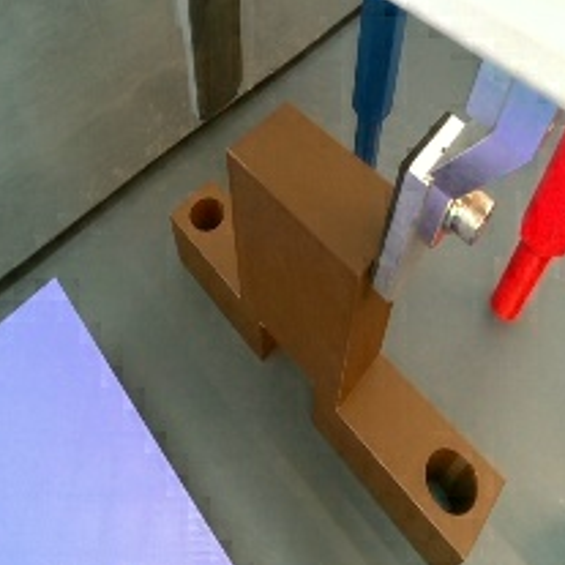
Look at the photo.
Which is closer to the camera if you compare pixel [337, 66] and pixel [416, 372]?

Pixel [416, 372]

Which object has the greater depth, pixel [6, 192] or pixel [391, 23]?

Pixel [6, 192]

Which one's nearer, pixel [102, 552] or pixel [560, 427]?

Pixel [102, 552]

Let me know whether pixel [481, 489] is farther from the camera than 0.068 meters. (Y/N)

Y

